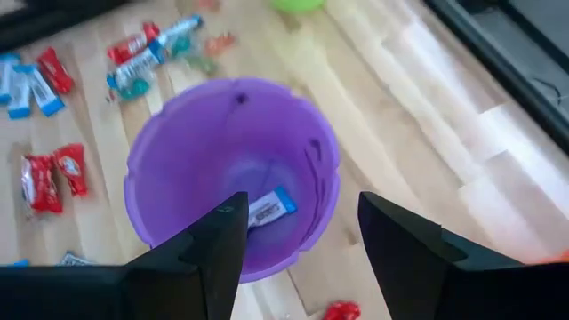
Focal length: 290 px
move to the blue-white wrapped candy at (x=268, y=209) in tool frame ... 1in left; 5in down; 8in forward
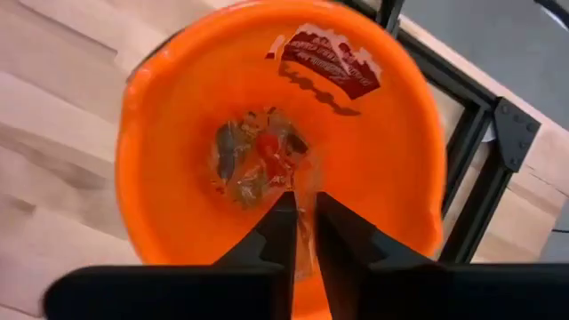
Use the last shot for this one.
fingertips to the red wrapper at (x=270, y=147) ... 6in
